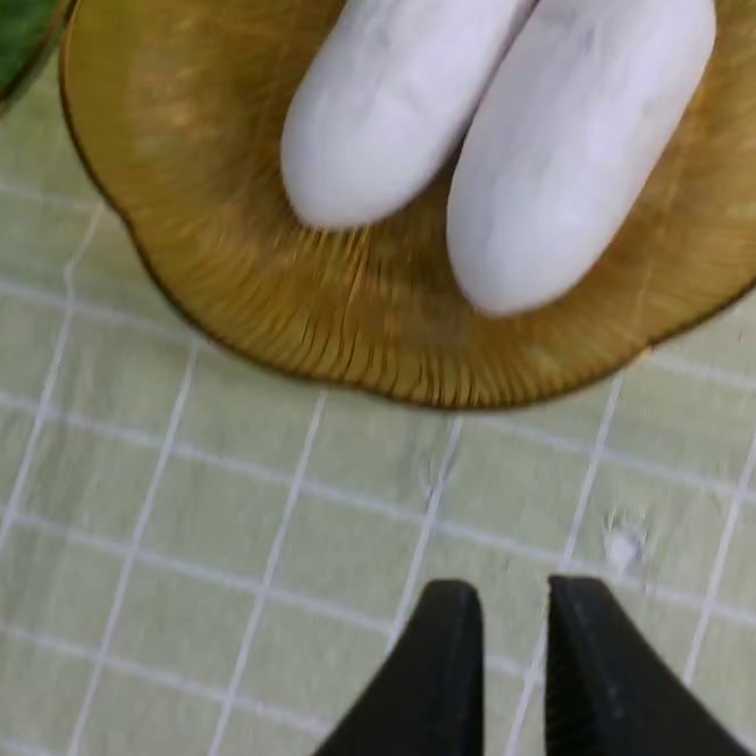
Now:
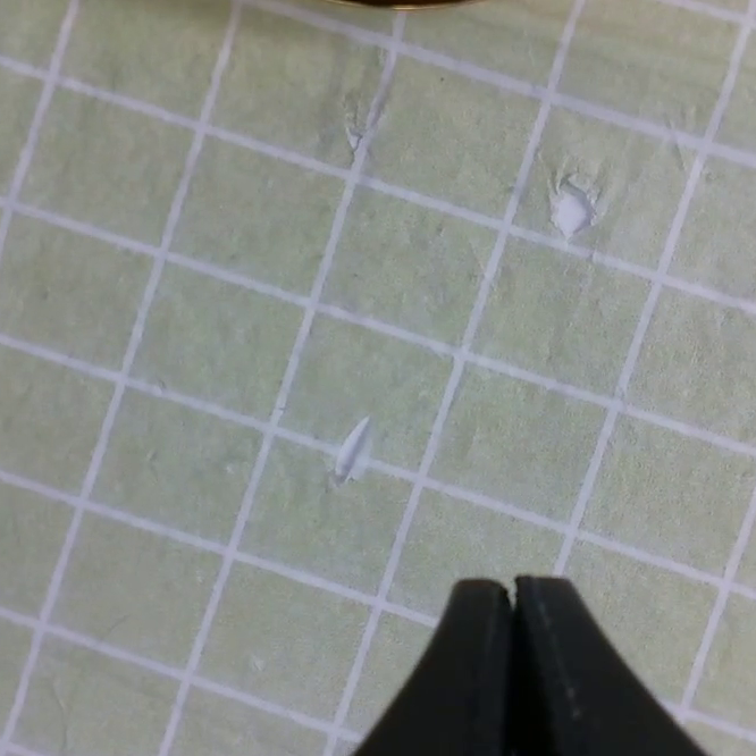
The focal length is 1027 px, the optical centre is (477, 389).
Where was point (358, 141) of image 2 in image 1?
[431, 491]
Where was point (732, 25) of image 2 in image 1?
[755, 394]
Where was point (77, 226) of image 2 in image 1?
[190, 571]
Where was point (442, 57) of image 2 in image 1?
[503, 418]
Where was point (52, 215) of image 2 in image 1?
[168, 561]
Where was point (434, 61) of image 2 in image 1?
[496, 422]
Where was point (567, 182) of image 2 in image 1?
[618, 523]
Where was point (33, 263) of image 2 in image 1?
[151, 604]
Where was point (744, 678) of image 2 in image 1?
out of view
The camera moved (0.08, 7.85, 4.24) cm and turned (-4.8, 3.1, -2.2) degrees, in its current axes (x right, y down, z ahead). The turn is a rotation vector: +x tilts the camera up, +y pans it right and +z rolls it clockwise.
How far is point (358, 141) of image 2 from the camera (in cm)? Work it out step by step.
In image 1: (431, 491)
Lens distortion: small
With the camera's turn undone = (431, 491) rotated by (4.8, -3.1, 2.2) degrees = (373, 402)
Disparity in y = 402 - 141 = 261 px
Pixels from centre = 402 - 389 = 13 px
Depth = (focal length * move down - pixels from centre * move ahead) / disparity = (1027 * 7.85 - 13 * 4.24) / 261 = (8061.95 - 55.12) / 261 = 8006.83 / 261 = 30.7 cm
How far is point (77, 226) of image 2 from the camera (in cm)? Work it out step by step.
In image 1: (190, 571)
Lens distortion: small
With the camera's turn undone = (190, 571) rotated by (4.8, -3.1, 2.2) degrees = (127, 473)
Disparity in y = 473 - 226 = 247 px
Pixels from centre = 473 - 389 = 84 px
Depth = (focal length * move down - pixels from centre * move ahead) / disparity = (1027 * 7.85 - 84 * 4.24) / 247 = (8061.95 - 356.16) / 247 = 7705.79 / 247 = 31.2 cm
